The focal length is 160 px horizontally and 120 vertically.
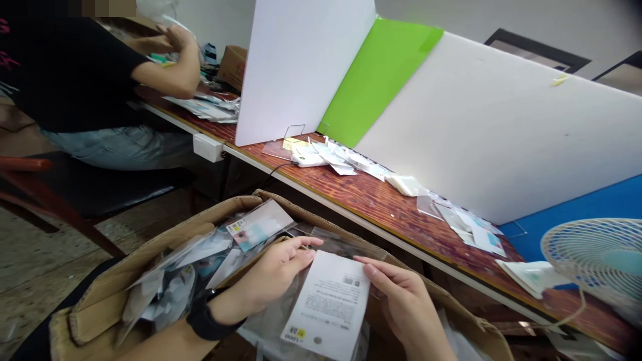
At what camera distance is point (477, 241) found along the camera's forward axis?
54.2cm

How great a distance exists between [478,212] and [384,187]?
0.555 m

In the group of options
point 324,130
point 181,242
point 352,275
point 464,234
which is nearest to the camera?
point 352,275

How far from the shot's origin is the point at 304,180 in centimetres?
46.8

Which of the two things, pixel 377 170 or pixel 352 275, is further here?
pixel 377 170

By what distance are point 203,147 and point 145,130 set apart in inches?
8.72

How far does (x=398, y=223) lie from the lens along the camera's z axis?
1.527ft

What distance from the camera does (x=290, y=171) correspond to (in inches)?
18.98

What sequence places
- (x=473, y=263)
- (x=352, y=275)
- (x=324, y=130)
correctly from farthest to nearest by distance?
(x=324, y=130) → (x=473, y=263) → (x=352, y=275)

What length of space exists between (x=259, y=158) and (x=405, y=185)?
592 millimetres

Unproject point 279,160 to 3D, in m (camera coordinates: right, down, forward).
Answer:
(-0.111, -0.086, 0.513)

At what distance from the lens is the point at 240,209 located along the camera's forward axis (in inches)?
16.23

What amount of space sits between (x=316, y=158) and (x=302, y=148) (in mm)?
123

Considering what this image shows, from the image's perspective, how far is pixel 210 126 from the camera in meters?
0.523

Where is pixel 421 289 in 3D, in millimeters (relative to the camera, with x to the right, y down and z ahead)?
(133, 178, 193)

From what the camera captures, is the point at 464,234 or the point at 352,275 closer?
the point at 352,275

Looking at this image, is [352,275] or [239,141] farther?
[239,141]

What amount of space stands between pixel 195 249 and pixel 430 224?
67.9 centimetres

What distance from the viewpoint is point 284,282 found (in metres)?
0.177

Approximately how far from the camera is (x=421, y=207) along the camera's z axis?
0.618m

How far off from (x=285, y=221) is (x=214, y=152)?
366 millimetres

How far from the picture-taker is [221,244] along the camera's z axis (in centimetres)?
33.3

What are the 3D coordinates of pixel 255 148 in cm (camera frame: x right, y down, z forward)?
(-19.3, -14.1, 52.1)
